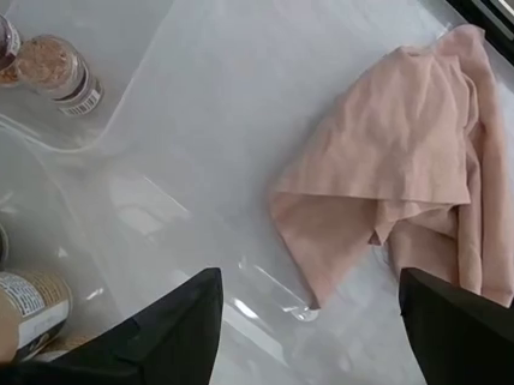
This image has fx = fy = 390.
Q: Which way is the pink cloth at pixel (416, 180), left or right of the gripper jaws?
A: right
Q: how far forward must the claw go to be level with the pink cloth
I need it in inches. Just the number.
A: 6.6
